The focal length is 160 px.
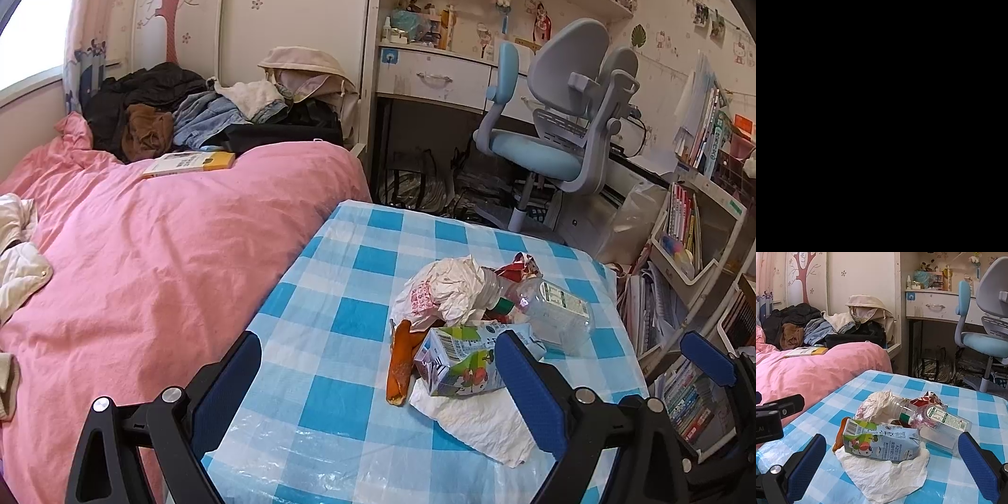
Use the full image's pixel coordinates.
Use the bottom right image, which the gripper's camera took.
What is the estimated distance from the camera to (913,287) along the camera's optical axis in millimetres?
1009

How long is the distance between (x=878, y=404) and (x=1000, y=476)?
24.2cm

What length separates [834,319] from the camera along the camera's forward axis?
953 mm

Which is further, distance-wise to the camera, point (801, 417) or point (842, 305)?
point (842, 305)

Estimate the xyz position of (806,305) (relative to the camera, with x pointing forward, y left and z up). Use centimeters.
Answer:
(122.8, 67.4, 65.1)

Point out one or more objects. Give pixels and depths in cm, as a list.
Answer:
- study desk (934, 306): 96.1 cm
- tree (805, 271): 116.0 cm
- blue-and-grey ergonomic chair (997, 324): 57.5 cm

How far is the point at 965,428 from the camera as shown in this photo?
9.45 inches

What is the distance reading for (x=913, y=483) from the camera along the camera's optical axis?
204mm

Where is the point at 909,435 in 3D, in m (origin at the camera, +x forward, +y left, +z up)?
(0.251, -0.046, -0.093)

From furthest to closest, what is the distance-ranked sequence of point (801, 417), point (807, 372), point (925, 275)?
point (925, 275) → point (807, 372) → point (801, 417)

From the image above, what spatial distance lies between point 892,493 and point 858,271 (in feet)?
4.226

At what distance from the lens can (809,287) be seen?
3.978ft

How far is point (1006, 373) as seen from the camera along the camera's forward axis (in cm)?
103.2

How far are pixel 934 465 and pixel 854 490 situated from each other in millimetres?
140

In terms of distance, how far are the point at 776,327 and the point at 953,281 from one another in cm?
158.8

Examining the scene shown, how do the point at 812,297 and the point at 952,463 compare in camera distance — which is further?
the point at 812,297

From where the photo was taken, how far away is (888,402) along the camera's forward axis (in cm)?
29.5

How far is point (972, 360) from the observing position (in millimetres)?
1274
